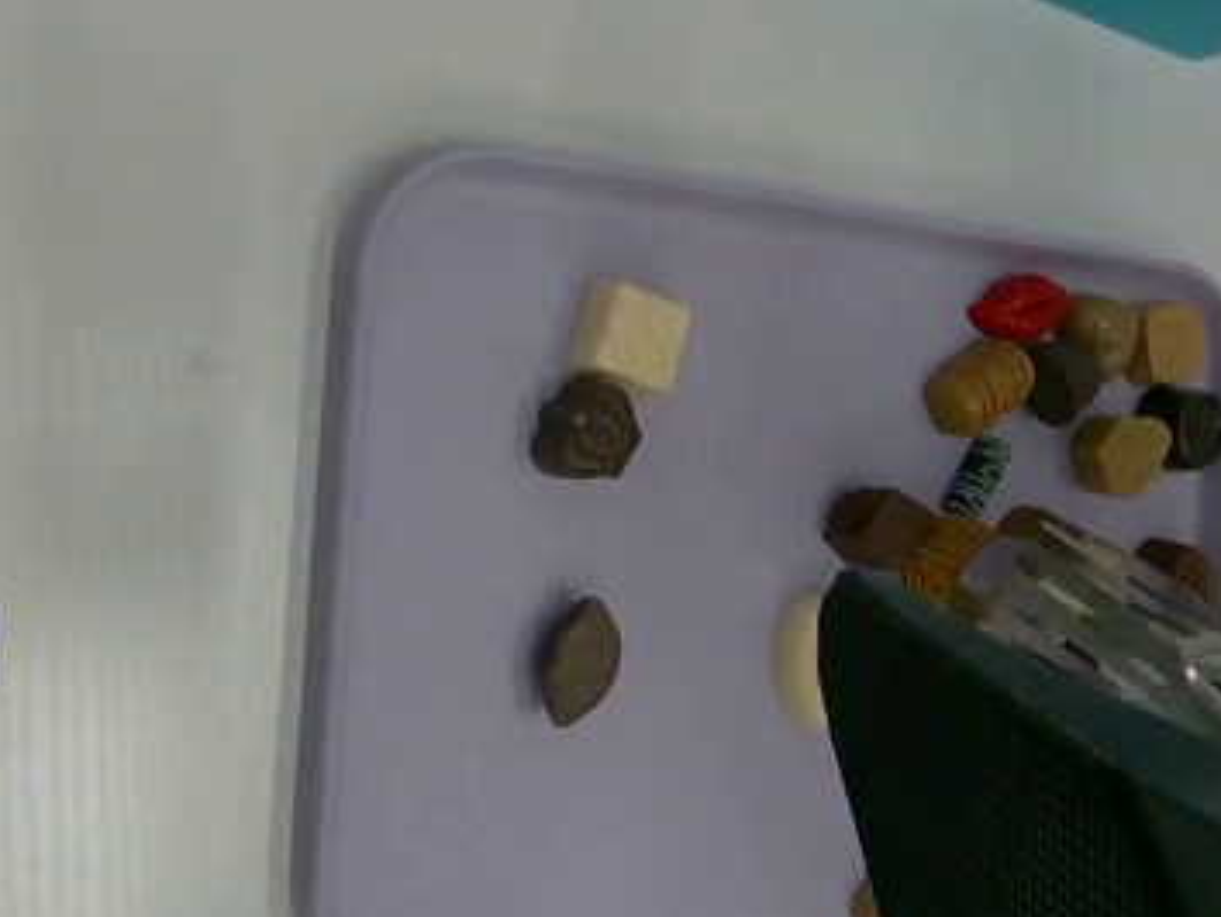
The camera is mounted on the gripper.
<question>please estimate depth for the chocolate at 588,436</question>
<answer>13.2 inches</answer>
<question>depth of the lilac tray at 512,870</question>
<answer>13.7 inches</answer>
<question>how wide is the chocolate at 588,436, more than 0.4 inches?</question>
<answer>yes</answer>
